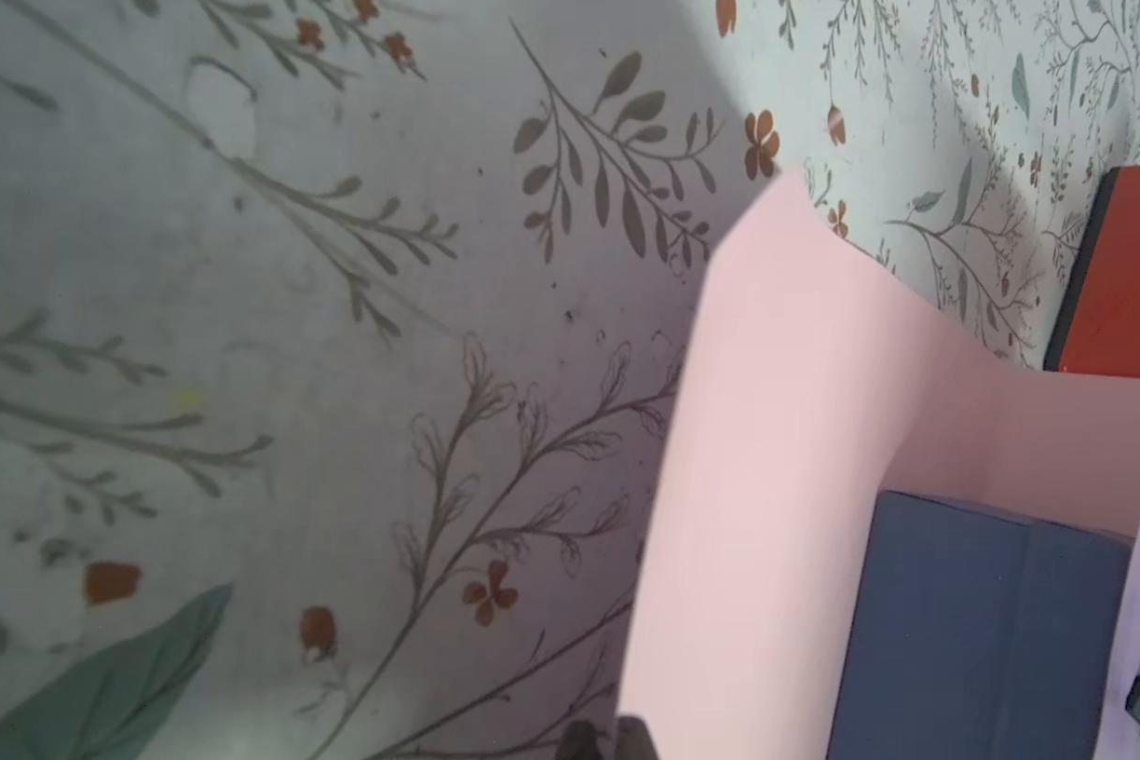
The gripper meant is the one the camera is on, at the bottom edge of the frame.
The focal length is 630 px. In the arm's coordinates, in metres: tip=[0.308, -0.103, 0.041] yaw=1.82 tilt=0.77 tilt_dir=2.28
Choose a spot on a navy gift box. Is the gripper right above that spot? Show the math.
Navy gift box: at (972, 687)
Spot straight below the gripper: (505, 654)
Error right in the picture ≈ 0.128 m
Error up in the picture ≈ -0.041 m
Picture right, in the arm's axes = (cos(yaw), sin(yaw)) = (cos(1.82), sin(1.82)) = (-0.247, 0.969)
Picture up, in the arm's axes = (-sin(yaw), cos(yaw)) = (-0.969, -0.247)
Move = error right × picture right + error up × picture up = 0.128 × (-0.247, 0.969) + (-0.041) × (-0.969, -0.247) = (0.008, 0.134) m
New position = tip + move = (0.308, -0.103) + (0.008, 0.134) = (0.316, 0.031) m
Length of the move = √(0.008² + 0.134²) = 0.134 m
Lined up (within 0.02 m)? 0.134 ≥ 0.02, so no
